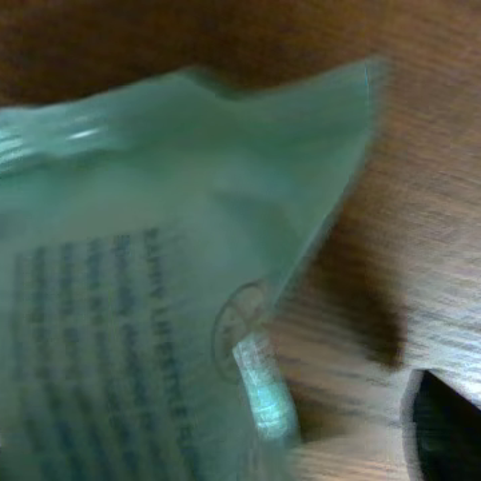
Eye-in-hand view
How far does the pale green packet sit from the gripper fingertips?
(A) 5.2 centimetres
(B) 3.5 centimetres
A

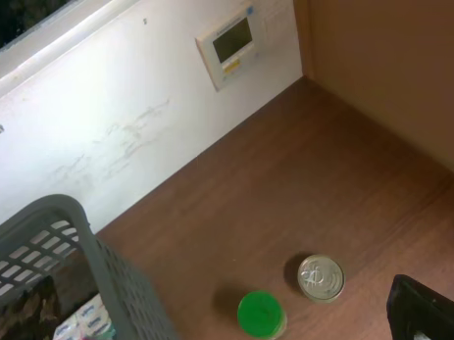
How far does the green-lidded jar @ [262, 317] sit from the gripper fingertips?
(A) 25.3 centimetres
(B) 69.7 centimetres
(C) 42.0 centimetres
C

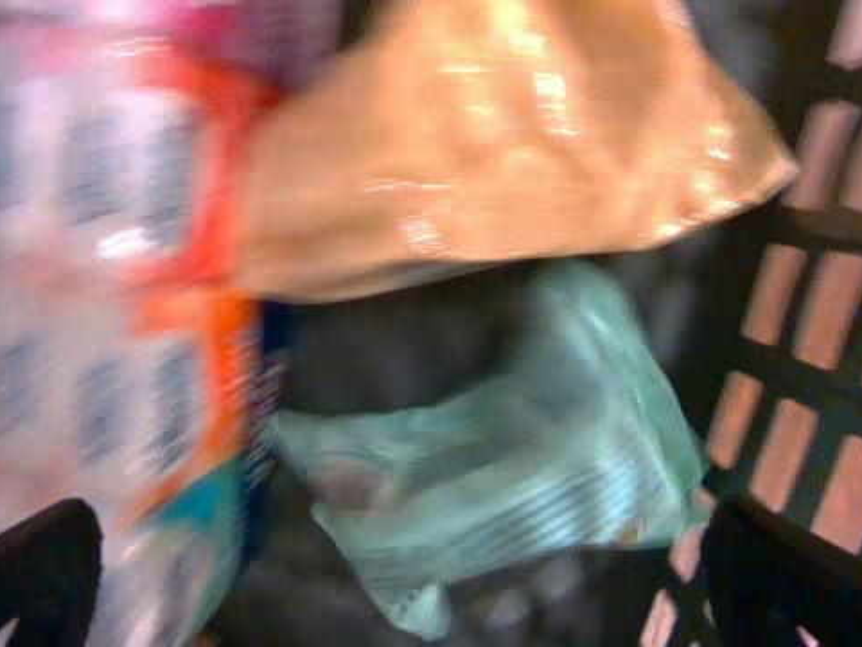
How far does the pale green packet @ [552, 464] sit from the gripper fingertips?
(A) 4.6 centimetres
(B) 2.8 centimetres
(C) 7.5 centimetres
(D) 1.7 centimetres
C

